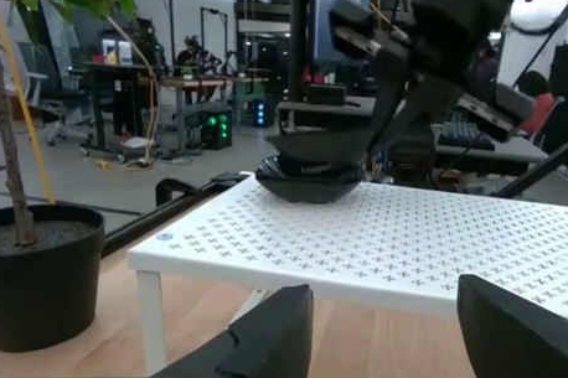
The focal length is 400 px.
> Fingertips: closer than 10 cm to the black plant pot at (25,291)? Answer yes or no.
No.
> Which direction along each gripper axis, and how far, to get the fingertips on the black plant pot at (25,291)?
26.4 cm left, then 10.6 cm down, then 17.9 cm forward.
